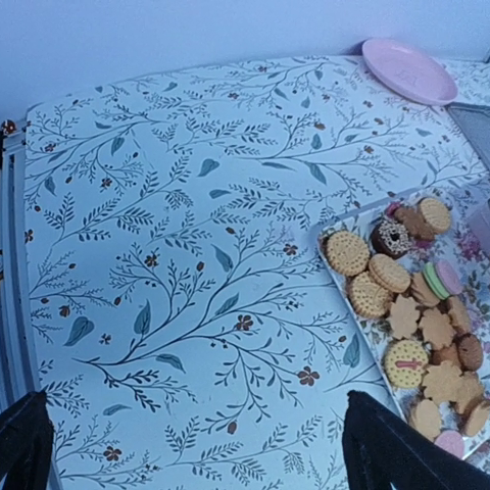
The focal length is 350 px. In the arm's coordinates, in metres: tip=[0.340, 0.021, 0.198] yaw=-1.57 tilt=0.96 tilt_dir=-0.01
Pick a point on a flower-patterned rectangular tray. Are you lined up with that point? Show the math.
Flower-patterned rectangular tray: at (486, 296)
Where the gripper would land if lowered straight down: (196, 419)
Error right in the picture: about 0.340 m
Error up in the picture: about 0.093 m
Picture right, in the arm's axes = (cos(yaw), sin(yaw)) = (cos(-1.57), sin(-1.57)) = (0.001, -1.000)
Picture up, in the arm's axes = (-sin(yaw), cos(yaw)) = (1.000, 0.001)
Move = error right * picture right + error up * picture up = 0.340 * (0.001, -1.000) + 0.093 * (1.000, 0.001) = (0.093, -0.340) m
Target = tip + move = (0.340, 0.021) + (0.093, -0.340) = (0.433, -0.319) m
Length of the move = sqrt(0.093^2 + (-0.340)^2) = 0.352 m
Lined up (within 0.02 m)? 0.352 >= 0.02, so no
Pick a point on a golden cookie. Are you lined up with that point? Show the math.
Golden cookie: at (347, 250)
Where the gripper would land if lowered straight down: (196, 419)
Error right in the picture: about 0.150 m
Error up in the picture: about 0.150 m
Picture right, in the arm's axes = (cos(yaw), sin(yaw)) = (cos(-1.57), sin(-1.57)) = (0.001, -1.000)
Picture up, in the arm's axes = (-sin(yaw), cos(yaw)) = (1.000, 0.001)
Move = error right * picture right + error up * picture up = 0.150 * (0.001, -1.000) + 0.150 * (1.000, 0.001) = (0.150, -0.150) m
Target = tip + move = (0.340, 0.021) + (0.150, -0.150) = (0.490, -0.129) m
Length of the move = sqrt(0.150^2 + (-0.150)^2) = 0.212 m
Lined up (within 0.02 m)? 0.212 >= 0.02, so no
